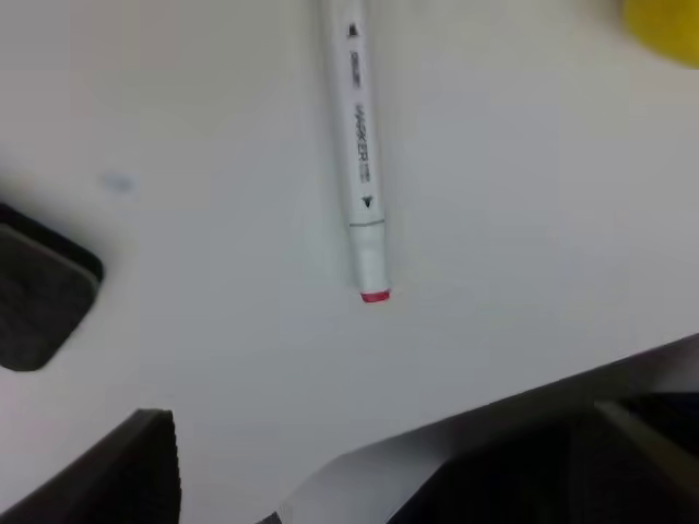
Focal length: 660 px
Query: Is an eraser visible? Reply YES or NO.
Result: YES
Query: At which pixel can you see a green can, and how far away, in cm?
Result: I can't see the green can here.
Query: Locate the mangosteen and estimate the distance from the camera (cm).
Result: I can't see the mangosteen here.
